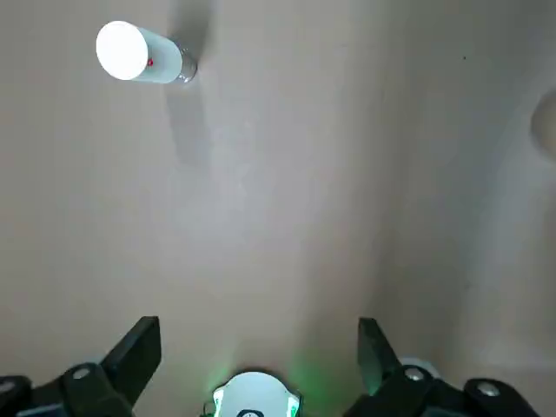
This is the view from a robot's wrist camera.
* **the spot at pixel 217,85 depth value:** 53.8 cm
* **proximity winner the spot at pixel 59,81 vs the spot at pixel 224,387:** the spot at pixel 59,81
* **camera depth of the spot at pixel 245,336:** 69.4 cm
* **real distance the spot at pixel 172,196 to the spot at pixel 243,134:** 17.2 cm
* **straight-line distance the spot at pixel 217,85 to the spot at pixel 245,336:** 48.5 cm
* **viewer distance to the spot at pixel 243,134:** 56.1 cm
